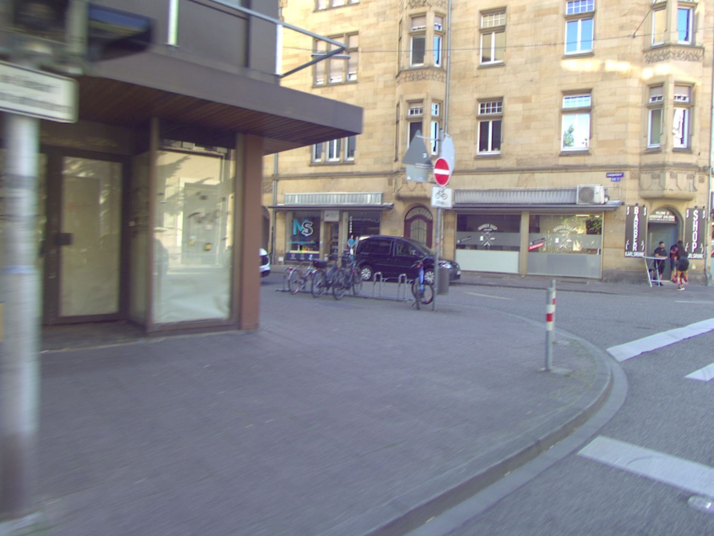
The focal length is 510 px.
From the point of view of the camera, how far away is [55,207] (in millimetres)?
6777

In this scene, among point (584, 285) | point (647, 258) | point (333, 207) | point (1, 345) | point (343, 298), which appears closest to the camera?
point (1, 345)

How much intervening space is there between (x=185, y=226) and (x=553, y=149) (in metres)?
18.0

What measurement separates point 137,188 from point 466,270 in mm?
17660

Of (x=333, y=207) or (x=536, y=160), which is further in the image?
(x=333, y=207)

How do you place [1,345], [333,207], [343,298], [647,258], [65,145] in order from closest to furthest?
[1,345], [65,145], [343,298], [647,258], [333,207]

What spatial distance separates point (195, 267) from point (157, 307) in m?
0.70

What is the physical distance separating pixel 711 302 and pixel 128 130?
49.9 feet

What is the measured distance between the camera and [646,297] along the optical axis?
15.4 meters

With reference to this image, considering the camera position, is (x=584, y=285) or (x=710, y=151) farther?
(x=710, y=151)

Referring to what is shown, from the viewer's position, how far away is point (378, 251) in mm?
20031

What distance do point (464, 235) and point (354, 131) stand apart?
16.5m

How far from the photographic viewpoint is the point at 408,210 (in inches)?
957

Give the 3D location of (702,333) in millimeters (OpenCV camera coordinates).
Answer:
(6167, 1118, 8919)

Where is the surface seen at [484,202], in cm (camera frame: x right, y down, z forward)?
(541, -266, 2128)

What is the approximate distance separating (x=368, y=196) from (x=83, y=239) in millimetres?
18591

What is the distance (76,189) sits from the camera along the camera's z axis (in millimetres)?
6951

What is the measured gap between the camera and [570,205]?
2003cm

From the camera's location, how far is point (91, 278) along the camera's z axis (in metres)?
7.14

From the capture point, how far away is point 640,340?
8.28 metres

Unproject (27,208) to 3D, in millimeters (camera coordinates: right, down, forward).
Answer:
(-4210, -740, 6654)

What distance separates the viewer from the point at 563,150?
20731 millimetres

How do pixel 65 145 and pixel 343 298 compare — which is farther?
pixel 343 298
